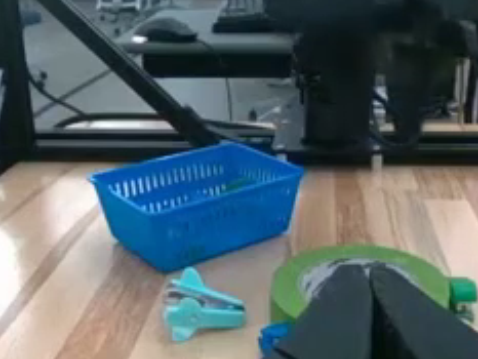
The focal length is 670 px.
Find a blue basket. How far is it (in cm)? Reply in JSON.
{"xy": [195, 218], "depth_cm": 50.4}
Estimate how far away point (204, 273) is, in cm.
51.5
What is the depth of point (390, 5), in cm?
43.1
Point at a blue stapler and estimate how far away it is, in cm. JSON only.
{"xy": [202, 308], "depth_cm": 43.4}
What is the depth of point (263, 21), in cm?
127.3
